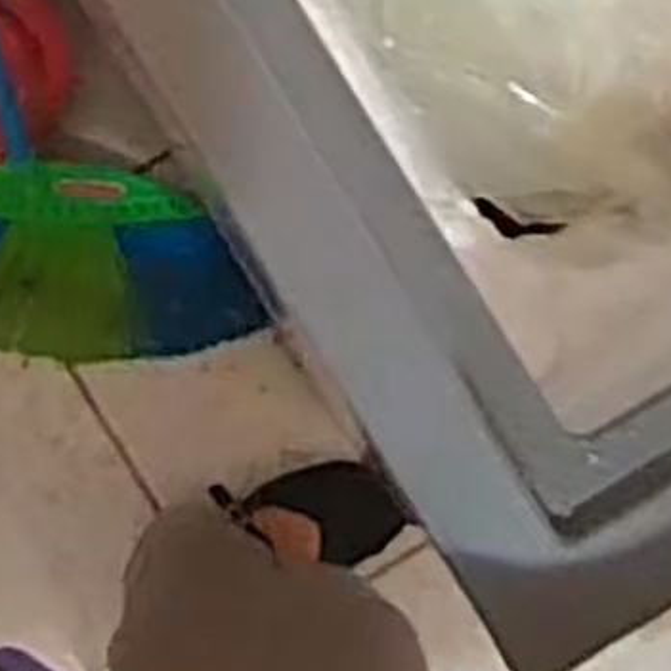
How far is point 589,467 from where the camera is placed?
0.553 metres

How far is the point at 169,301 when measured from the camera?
1285 millimetres

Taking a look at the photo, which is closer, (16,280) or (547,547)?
(547,547)

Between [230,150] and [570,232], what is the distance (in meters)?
0.276

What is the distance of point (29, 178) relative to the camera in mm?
1221

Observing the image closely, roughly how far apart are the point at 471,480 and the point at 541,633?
0.057 m

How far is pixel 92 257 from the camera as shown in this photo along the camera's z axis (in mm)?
1261

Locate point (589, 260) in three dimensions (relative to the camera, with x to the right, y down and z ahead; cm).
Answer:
(11.5, -3.4, 71.5)

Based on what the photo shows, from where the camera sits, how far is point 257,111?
0.524 meters

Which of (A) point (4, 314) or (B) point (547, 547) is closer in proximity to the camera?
(B) point (547, 547)

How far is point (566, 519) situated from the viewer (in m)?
0.542

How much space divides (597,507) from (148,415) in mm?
784

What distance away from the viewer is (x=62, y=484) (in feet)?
4.193

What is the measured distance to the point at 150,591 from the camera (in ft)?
3.566

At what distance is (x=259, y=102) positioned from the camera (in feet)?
1.716

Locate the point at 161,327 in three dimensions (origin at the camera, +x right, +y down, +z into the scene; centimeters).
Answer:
(-14.8, -0.6, 129.2)

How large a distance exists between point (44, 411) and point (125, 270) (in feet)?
0.456

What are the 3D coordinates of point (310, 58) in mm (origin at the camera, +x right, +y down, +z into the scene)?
(-9, -97, 533)

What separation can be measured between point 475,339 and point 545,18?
24.3cm

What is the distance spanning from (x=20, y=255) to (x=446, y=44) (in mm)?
625
